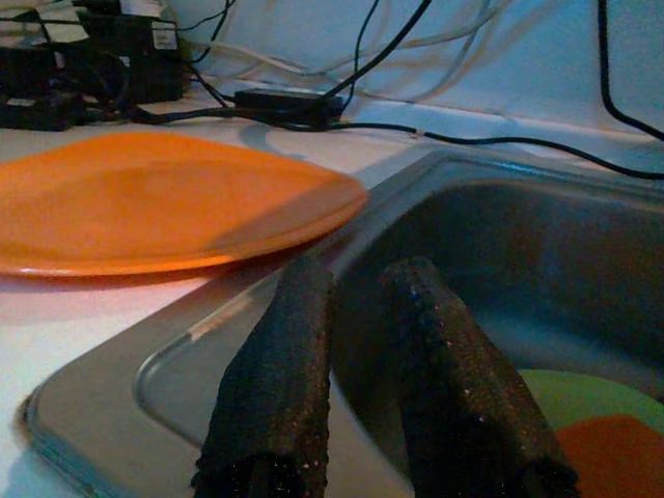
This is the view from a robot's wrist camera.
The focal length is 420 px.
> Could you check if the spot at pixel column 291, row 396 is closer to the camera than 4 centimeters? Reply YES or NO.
NO
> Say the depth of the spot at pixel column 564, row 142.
Roughly 44.2 centimeters
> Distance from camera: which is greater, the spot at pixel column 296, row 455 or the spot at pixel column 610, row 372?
The spot at pixel column 610, row 372
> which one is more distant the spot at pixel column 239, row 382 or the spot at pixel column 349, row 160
The spot at pixel column 349, row 160
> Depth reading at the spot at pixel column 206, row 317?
Roughly 17.1 centimeters
